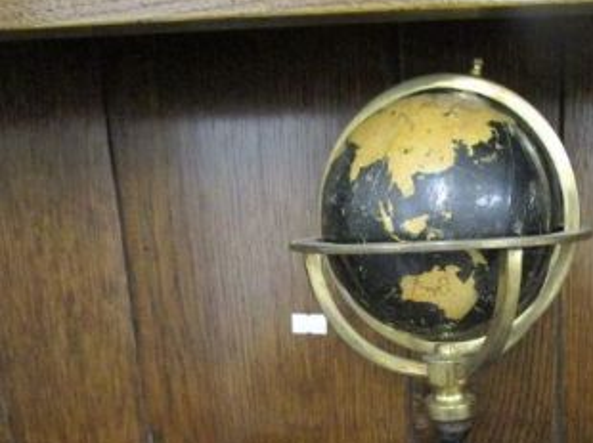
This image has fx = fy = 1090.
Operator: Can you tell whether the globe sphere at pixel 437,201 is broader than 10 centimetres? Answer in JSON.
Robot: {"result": true}
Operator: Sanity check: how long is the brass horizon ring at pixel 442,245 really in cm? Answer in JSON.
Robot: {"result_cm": 17.9}
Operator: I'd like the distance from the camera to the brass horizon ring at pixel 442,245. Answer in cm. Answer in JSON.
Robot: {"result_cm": 63.4}
